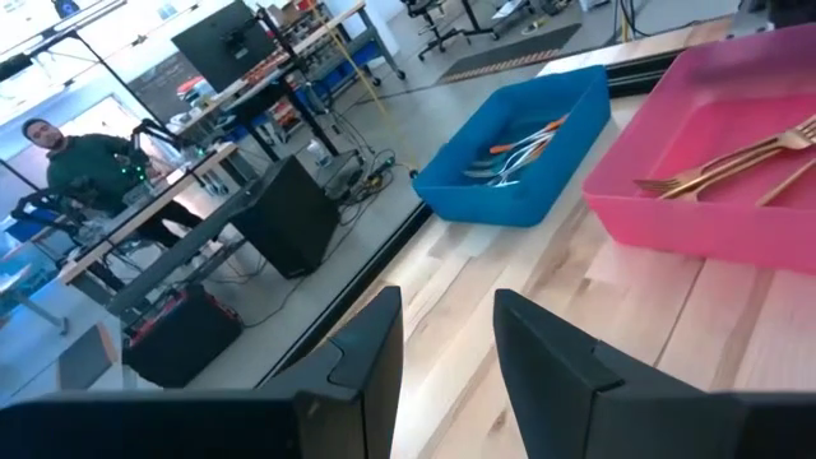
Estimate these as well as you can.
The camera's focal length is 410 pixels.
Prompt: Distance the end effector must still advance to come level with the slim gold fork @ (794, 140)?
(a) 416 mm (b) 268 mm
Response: (b)

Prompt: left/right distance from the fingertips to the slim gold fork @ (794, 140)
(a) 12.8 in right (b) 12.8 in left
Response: (a)

